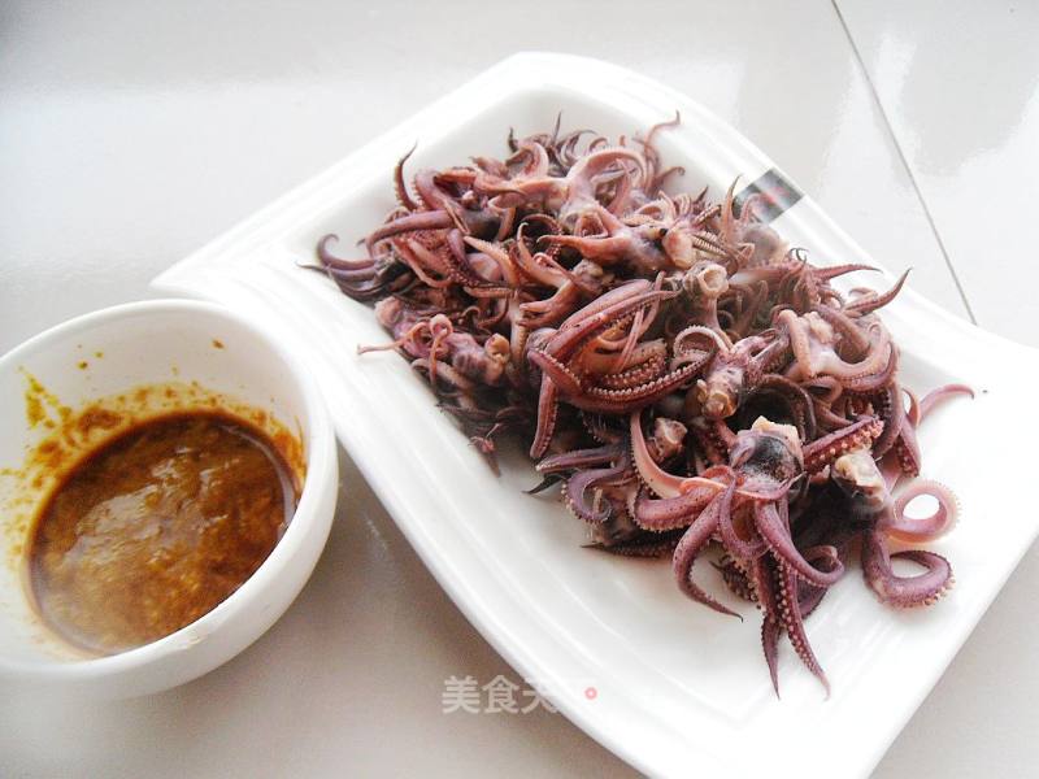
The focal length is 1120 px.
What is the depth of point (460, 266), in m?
0.382
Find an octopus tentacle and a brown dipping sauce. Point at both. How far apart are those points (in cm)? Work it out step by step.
Octopus tentacle: at (698, 545), depth ≈ 31.4 cm
Brown dipping sauce: at (157, 530), depth ≈ 33.6 cm
Difference in the image plane ≈ 15.9 cm
Depth difference = 33.6 - 31.4 = 2.2 cm
Total distance = √(difference in the image plane² + depth difference²) = √(15.9² + 2.2²) = 16.1 cm
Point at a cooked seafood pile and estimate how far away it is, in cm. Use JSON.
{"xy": [663, 368], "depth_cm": 34.6}
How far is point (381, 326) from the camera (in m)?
0.392
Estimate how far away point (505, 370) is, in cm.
36.5
